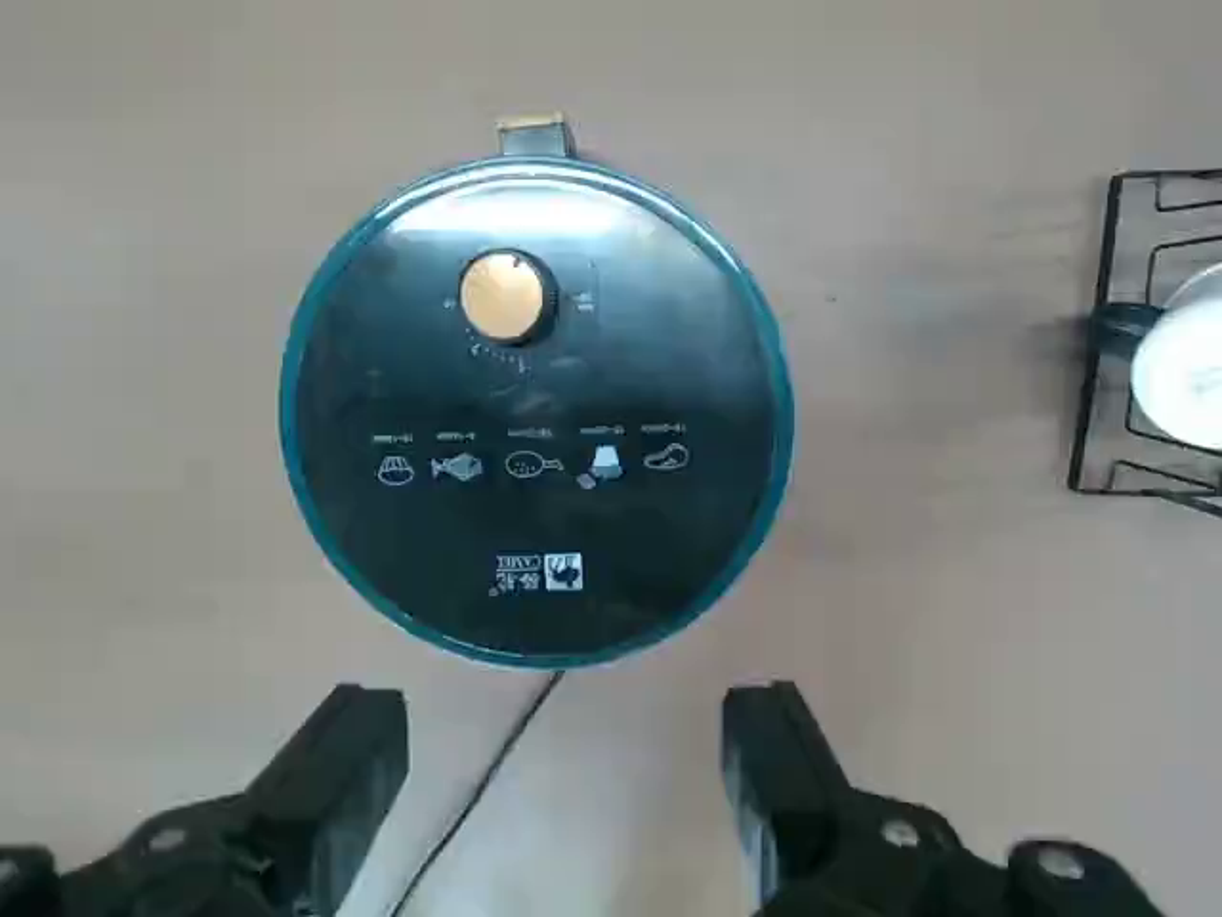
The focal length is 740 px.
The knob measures 35 millimeters across.
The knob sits 266 millimeters from the camera.
